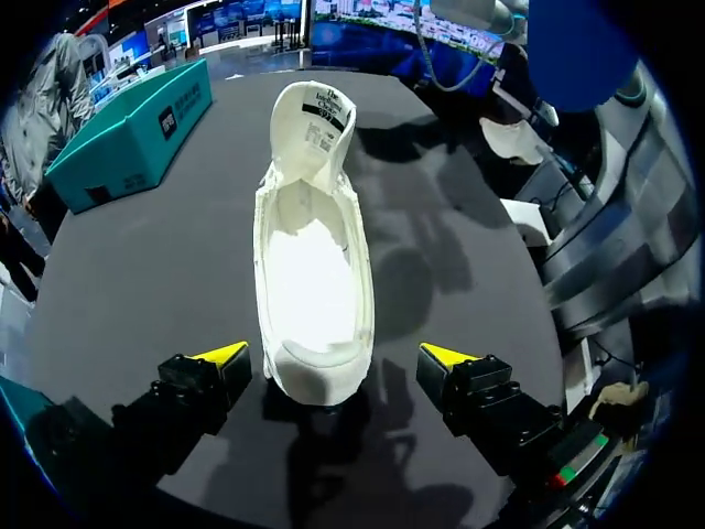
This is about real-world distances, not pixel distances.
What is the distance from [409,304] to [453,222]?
0.152 m

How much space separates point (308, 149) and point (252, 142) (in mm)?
257

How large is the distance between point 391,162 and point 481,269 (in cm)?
22.0

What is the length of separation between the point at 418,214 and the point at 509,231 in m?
0.177

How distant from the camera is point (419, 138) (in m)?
0.416

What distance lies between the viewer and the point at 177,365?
2.45 inches

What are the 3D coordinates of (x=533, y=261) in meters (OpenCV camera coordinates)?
(0.676, -0.008, 0.636)

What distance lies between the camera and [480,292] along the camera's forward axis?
0.257 m

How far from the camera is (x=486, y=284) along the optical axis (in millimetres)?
263

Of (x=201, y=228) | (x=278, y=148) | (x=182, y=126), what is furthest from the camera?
(x=182, y=126)

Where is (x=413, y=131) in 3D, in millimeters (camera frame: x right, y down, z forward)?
(147, -284, 429)

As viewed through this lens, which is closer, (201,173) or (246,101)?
(201,173)

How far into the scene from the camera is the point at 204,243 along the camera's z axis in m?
0.245

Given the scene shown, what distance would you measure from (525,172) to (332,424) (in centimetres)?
213.6

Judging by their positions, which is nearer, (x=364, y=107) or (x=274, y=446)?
(x=274, y=446)

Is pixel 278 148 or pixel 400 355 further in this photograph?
pixel 400 355

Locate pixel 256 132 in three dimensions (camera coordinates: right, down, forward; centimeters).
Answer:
(-16.8, -24.7, 36.7)

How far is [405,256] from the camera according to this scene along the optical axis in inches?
10.57

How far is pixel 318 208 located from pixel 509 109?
4.533 m

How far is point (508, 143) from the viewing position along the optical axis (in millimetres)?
1329

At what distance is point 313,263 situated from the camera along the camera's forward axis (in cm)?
22.9

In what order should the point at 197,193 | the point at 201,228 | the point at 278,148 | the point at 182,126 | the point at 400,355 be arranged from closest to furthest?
the point at 278,148, the point at 400,355, the point at 201,228, the point at 197,193, the point at 182,126

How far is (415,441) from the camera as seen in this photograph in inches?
6.66
